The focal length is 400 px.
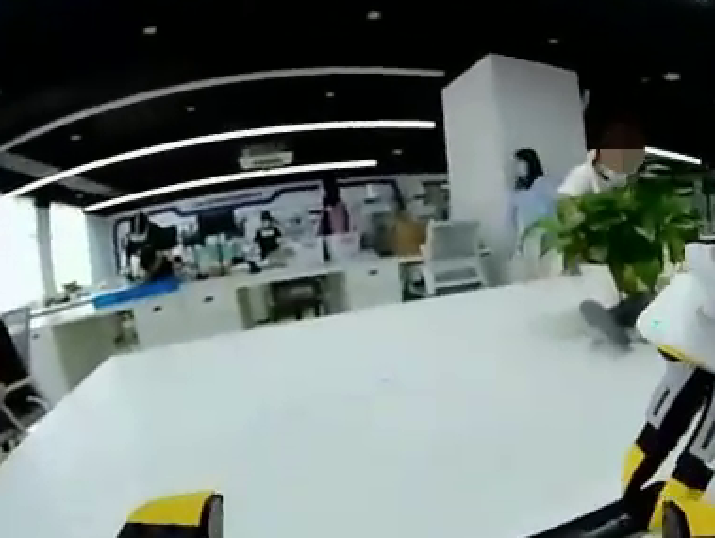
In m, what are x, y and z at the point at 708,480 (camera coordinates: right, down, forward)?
(0.226, 0.141, 0.159)

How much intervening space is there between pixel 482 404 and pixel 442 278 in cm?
243.2

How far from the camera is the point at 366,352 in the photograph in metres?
0.768

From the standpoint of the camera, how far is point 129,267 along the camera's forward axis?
3.322m

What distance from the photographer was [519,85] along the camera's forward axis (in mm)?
2893

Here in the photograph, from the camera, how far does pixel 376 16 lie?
2.468 metres

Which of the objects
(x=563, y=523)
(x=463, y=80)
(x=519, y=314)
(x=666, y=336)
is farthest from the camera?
(x=463, y=80)

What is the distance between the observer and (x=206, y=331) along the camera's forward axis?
256.0 centimetres

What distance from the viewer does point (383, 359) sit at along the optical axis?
2.338ft

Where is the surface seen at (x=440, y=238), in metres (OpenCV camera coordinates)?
(0.592, -0.219, 2.820)

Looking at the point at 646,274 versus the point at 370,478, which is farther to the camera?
the point at 646,274

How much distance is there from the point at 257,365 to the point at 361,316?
1.304 feet

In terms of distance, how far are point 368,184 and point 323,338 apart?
4325mm

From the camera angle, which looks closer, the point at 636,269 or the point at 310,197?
the point at 636,269

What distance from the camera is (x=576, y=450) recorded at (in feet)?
1.063

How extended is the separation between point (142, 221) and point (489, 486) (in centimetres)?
364.3

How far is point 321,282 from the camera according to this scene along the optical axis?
3670 mm

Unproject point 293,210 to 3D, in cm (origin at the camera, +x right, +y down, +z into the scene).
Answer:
(-86.4, -77.0, 521.5)

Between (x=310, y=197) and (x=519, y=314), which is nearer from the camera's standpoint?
(x=519, y=314)

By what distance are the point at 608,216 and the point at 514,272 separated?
2.410 m

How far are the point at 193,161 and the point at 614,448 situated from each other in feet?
18.014

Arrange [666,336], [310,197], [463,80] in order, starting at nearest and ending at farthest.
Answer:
[666,336], [463,80], [310,197]

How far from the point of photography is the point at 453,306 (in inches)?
42.56
